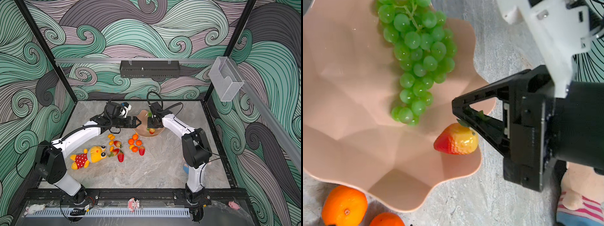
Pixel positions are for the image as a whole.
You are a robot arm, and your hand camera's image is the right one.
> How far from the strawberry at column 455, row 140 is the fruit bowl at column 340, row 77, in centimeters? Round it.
about 15 cm
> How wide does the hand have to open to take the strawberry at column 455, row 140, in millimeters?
about 39 mm
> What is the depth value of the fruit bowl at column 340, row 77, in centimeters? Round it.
about 25 cm
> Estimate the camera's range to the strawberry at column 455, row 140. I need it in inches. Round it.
about 9 in
